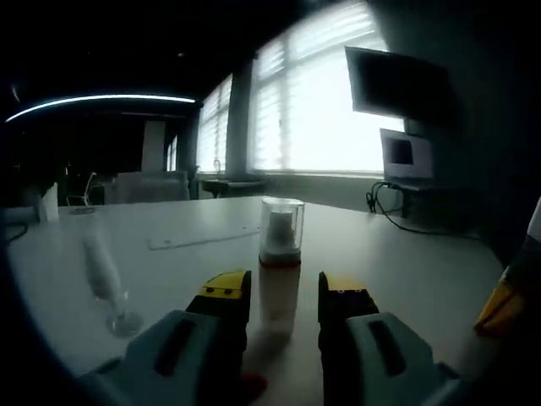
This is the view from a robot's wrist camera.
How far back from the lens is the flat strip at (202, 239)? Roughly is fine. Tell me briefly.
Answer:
Measured from the camera, the flat strip at (202, 239) is 14 inches away.
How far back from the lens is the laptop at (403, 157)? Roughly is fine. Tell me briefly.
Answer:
Measured from the camera, the laptop at (403, 157) is 26 inches away.
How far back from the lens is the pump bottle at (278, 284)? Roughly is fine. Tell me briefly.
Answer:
Measured from the camera, the pump bottle at (278, 284) is 4 inches away.
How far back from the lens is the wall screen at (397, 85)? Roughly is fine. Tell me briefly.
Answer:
Measured from the camera, the wall screen at (397, 85) is 22 inches away.
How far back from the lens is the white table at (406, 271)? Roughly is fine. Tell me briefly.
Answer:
Measured from the camera, the white table at (406, 271) is 8 inches away.
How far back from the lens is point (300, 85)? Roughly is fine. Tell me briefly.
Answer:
Measured from the camera, point (300, 85) is 60 inches away.
